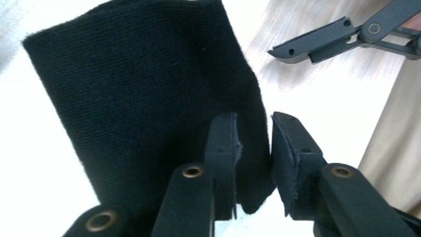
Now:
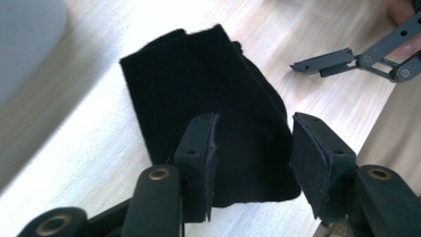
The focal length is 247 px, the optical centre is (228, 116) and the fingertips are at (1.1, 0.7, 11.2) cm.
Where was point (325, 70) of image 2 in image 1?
[317, 52]
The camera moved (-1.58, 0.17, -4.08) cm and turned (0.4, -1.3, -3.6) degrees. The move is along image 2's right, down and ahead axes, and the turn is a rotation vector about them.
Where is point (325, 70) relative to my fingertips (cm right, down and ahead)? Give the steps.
Same point in image 1: (317, 52)
Lens distortion: small
Without the rotation = (317, 52) rotated by (-0.4, 1.3, 3.6) degrees = (327, 59)
Shift in y = 59 − 70 = -11 px
Pixels from centre = 59 − 116 = -57 px
Depth = (focal length × move down − pixels from centre × move ahead) / shift = (247 × 0.17 − (-57) × (-4.08)) / (-11) = (41.99 − 232.56) / (-11) = -190.57 / (-11) = 17.3 cm
Right of the camera = (x − centre x) × depth / focal length = (325 − 228) × 17.3 / 247 = 6.8 cm
Down from the camera = (y − centre y) × depth / focal length = (70 − 116) × 17.3 / 247 = -3.2 cm
From the fingertips = (right, down, depth) − fingertips = (6.8, -3.2, 17.3) − (1.1, 0.7, 11.2) = (5.7, -3.9, 6.1) cm
Between the fingers? no
